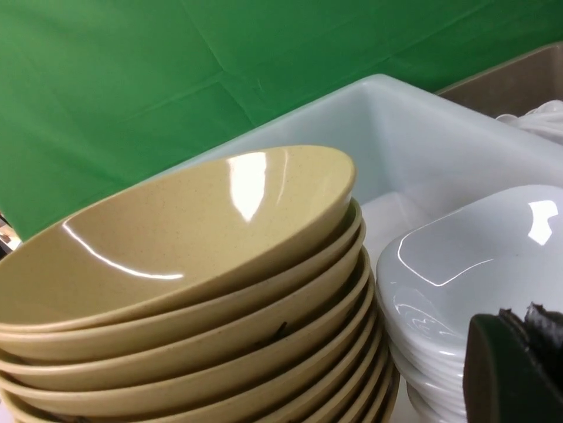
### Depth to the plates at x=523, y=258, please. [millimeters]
294 millimeters or so.

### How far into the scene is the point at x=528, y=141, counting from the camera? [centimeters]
About 36 centimeters from the camera.

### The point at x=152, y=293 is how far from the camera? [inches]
Looks like 15 inches.

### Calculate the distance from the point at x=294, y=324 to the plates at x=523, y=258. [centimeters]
Approximately 14 centimeters.

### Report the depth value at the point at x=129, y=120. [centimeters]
It's 63 centimeters away.

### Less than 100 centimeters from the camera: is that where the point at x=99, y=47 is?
Yes.

